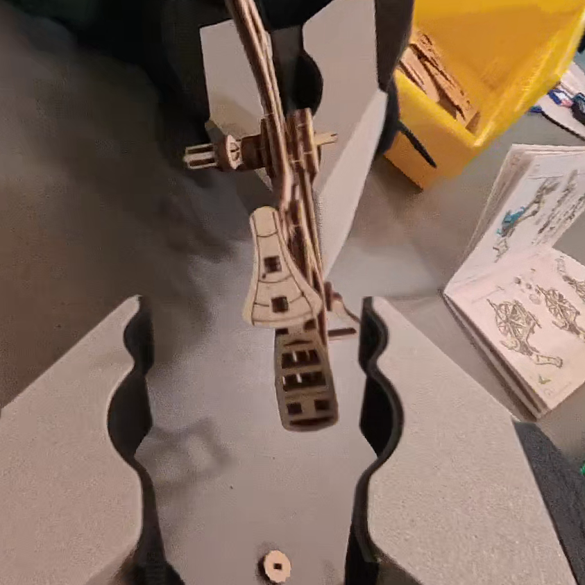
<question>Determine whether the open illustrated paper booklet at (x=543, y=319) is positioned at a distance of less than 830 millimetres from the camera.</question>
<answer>Yep</answer>
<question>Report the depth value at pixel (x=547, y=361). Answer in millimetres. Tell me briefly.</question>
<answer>335 millimetres, roughly.</answer>
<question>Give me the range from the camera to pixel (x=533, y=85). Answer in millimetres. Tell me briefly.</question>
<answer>About 367 millimetres from the camera.</answer>
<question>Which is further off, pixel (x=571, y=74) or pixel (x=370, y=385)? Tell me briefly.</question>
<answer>The farther one is pixel (x=571, y=74).</answer>
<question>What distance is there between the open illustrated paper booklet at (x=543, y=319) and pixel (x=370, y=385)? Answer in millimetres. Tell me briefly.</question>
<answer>Straight line: 296 millimetres.</answer>
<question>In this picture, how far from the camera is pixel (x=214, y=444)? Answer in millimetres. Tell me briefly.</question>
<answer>I'd say 202 millimetres.</answer>
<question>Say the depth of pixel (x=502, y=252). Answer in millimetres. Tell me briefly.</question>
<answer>Somewhere near 358 millimetres.</answer>
